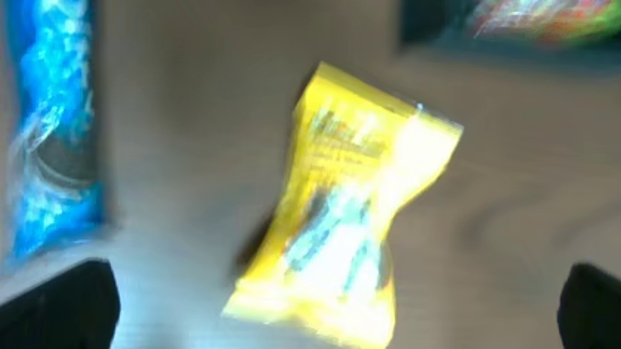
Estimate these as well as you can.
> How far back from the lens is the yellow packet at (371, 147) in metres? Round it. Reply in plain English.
The depth is 0.33 m.
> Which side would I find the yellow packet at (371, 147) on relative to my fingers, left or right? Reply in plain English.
I'd say right.
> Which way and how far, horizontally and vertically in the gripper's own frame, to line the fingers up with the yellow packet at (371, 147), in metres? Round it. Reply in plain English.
The gripper should go 0.03 m right and 0.09 m down.
